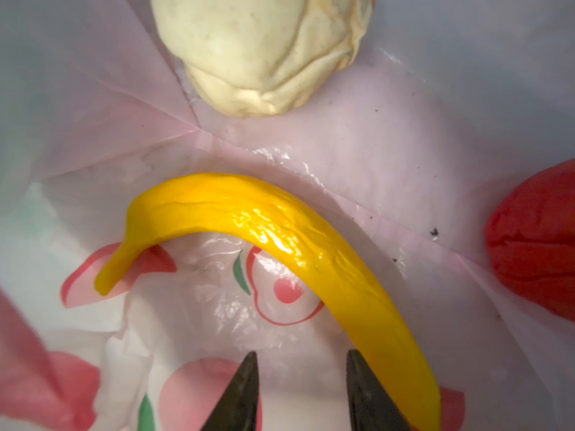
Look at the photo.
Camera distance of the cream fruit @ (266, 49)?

8 cm.

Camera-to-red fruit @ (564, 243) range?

9 cm.

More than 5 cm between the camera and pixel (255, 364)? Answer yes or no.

Yes.

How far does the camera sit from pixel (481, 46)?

13 cm.

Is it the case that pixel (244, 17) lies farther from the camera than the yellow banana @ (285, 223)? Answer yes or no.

No.

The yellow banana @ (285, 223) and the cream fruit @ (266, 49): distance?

6 cm.

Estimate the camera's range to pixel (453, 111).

13 cm.

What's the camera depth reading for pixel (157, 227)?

12 cm.

